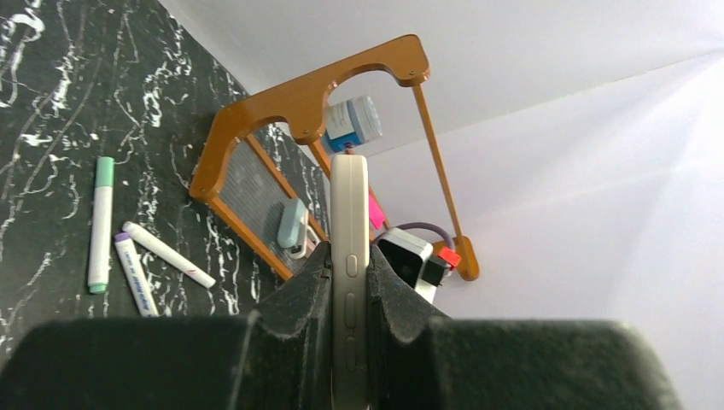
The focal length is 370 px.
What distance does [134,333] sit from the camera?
33mm

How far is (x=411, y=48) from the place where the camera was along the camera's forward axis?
45.7 cm

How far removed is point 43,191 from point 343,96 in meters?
0.581

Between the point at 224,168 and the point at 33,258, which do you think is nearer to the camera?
the point at 33,258

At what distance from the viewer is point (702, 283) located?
2.126ft

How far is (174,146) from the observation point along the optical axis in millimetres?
438

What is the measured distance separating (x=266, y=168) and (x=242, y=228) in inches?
6.82

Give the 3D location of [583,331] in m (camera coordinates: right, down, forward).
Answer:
(0.021, 0.011, 0.033)

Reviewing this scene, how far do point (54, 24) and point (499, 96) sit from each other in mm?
796

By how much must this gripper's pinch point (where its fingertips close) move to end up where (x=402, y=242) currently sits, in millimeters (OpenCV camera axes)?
(41, 10, 155)

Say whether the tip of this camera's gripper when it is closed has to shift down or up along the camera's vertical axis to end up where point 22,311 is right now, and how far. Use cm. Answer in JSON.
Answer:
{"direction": "down", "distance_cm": 5.1}

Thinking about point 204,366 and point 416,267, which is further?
point 416,267

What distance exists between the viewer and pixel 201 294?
41.1 cm

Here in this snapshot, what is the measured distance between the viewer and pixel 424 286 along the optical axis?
30.7cm

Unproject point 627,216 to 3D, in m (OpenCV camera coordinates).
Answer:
(0.541, 0.016, 0.726)

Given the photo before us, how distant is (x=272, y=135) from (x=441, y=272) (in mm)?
525

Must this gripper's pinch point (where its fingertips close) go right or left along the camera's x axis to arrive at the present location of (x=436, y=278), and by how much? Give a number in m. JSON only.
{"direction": "right", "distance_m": 0.070}

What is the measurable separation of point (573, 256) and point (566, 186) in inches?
6.05

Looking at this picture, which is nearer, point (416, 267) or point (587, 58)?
point (416, 267)

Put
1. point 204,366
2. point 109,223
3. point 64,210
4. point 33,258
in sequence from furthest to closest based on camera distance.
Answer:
point 109,223 → point 64,210 → point 33,258 → point 204,366

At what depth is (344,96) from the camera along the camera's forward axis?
0.771 m

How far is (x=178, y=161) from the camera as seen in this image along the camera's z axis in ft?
1.435

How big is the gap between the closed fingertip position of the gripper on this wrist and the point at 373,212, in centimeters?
45.2

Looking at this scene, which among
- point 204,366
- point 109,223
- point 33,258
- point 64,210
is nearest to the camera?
point 204,366

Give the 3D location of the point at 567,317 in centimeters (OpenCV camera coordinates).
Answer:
(40.7, 20.9, 70.3)

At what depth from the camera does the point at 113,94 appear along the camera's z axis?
1.214 ft

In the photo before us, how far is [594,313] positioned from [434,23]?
0.612 m
